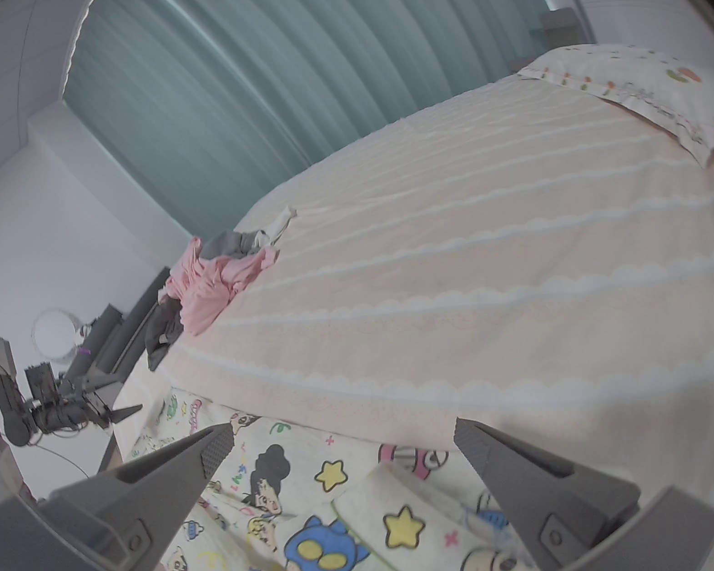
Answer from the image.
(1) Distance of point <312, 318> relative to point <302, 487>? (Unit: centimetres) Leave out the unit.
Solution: 18.0
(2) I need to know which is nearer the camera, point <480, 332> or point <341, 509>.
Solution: point <341, 509>
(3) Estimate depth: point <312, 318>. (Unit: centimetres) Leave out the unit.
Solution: 27.3
